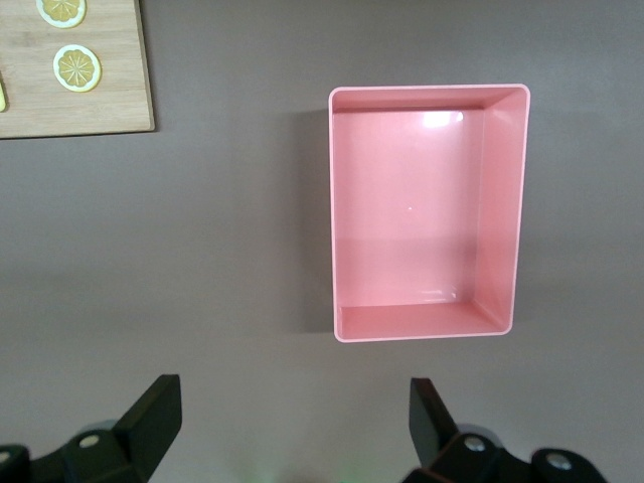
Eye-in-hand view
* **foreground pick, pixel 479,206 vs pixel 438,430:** pixel 438,430
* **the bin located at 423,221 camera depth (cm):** 58.9
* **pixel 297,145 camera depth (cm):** 55.8
